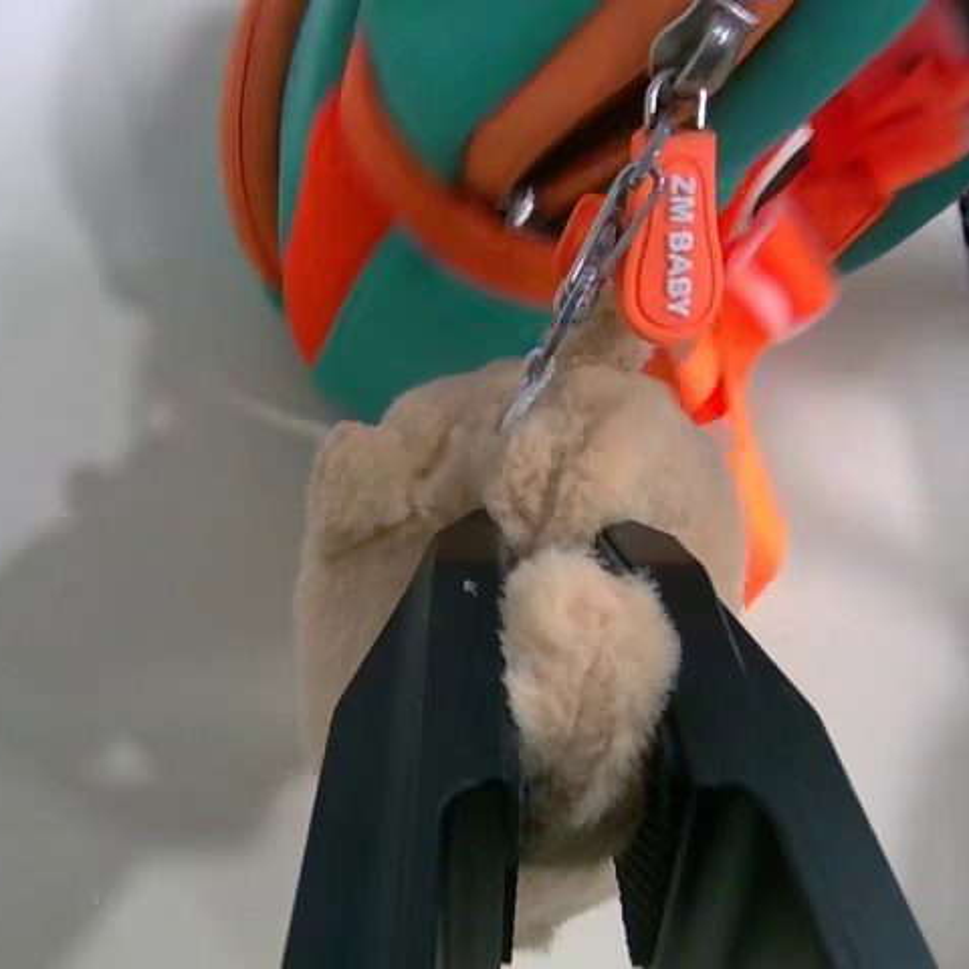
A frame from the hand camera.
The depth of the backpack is 11.8 centimetres.
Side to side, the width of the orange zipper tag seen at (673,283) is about 1.0 centimetres.
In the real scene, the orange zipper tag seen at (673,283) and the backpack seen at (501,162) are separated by 4.4 centimetres, point to point.
